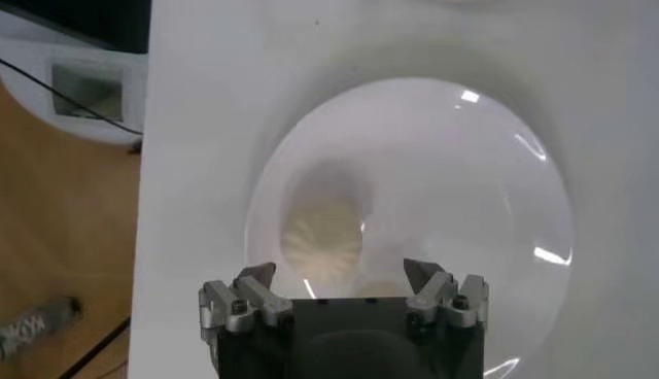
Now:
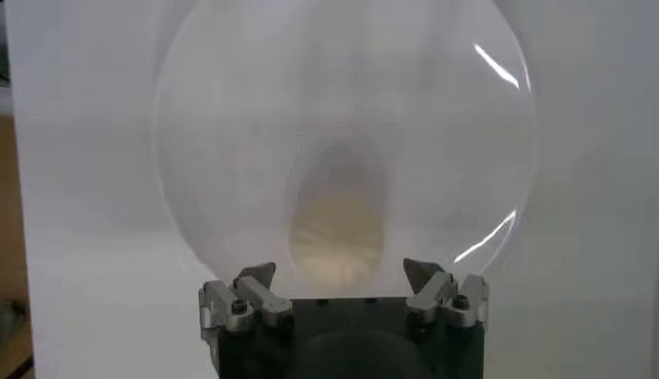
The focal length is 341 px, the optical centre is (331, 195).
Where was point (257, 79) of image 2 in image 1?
[332, 186]
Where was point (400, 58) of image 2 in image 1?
[454, 176]
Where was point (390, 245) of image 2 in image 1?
hidden
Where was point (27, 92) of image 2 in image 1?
[150, 180]
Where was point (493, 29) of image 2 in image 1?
[540, 162]
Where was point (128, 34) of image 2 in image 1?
[232, 141]
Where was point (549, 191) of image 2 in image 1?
[580, 302]
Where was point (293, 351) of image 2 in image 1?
on the gripper
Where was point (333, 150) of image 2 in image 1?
[388, 249]
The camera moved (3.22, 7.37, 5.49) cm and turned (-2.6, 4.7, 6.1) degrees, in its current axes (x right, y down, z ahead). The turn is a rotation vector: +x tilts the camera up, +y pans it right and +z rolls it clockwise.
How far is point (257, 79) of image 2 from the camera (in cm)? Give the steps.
Same point in image 1: (332, 186)
Lens distortion: small
Corrected for the turn = (332, 186) rotated by (2.6, -4.7, -6.1) degrees = (302, 172)
Parallax in y = 172 − 79 = 93 px
Pixels from centre = 172 − 195 = -23 px
Depth = (focal length × move down − pixels from centre × move ahead) / parallax = (341 × 7.37 − (-23) × 5.49) / 93 = (2513.17 − (-126.27)) / 93 = 2639.44 / 93 = 28.4 cm
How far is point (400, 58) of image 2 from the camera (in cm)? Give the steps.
Same point in image 1: (454, 176)
Lens distortion: small
Corrected for the turn = (454, 176) rotated by (2.6, -4.7, -6.1) degrees = (420, 150)
Parallax in y = 150 − 58 = 92 px
Pixels from centre = 150 − 195 = -45 px
Depth = (focal length × move down − pixels from centre × move ahead) / parallax = (341 × 7.37 − (-45) × 5.49) / 92 = (2513.17 − (-247.05)) / 92 = 2760.22 / 92 = 30.0 cm
